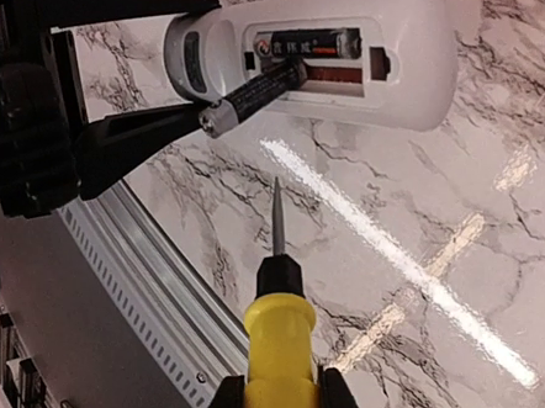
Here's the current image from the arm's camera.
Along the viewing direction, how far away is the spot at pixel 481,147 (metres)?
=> 0.21
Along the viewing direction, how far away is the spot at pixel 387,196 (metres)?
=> 0.24
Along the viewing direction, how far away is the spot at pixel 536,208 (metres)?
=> 0.19
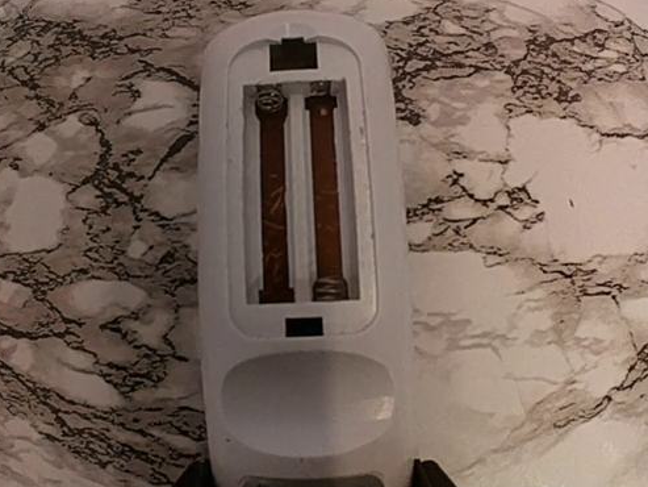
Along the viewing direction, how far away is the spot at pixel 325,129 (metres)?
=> 0.09
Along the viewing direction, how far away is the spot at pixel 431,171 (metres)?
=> 0.11
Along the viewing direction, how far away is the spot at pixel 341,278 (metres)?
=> 0.09
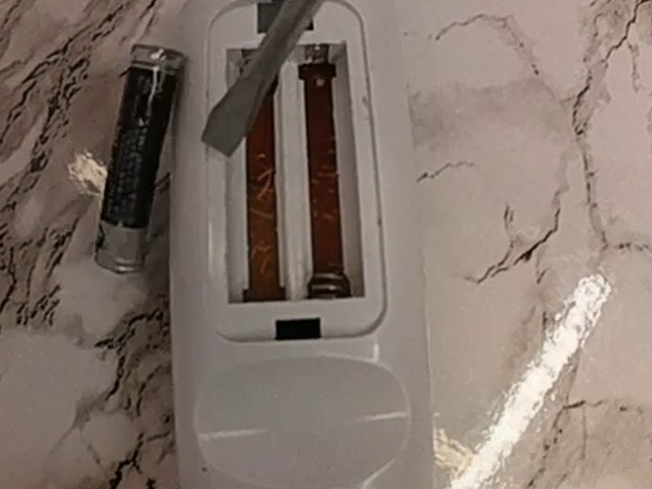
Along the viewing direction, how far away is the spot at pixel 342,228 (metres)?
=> 0.09
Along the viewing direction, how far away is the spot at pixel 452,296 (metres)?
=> 0.12
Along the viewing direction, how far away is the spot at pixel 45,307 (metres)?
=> 0.11
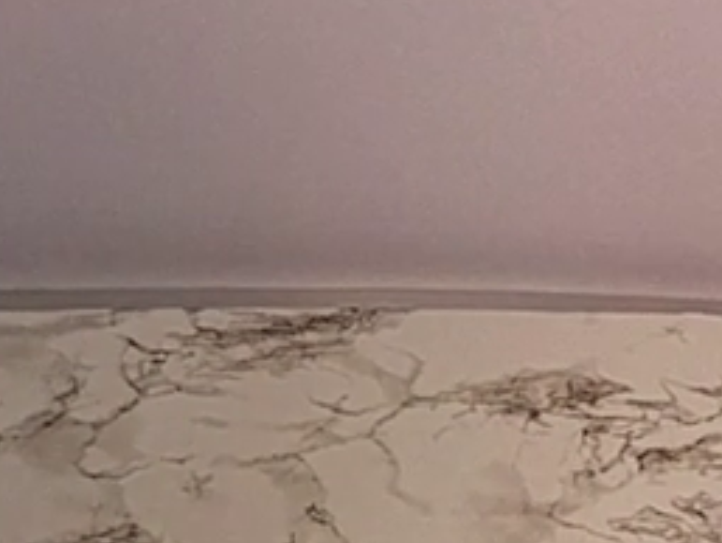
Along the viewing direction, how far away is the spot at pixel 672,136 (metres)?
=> 0.54
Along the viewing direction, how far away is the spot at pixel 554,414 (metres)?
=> 0.51
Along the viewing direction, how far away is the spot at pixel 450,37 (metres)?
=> 0.50
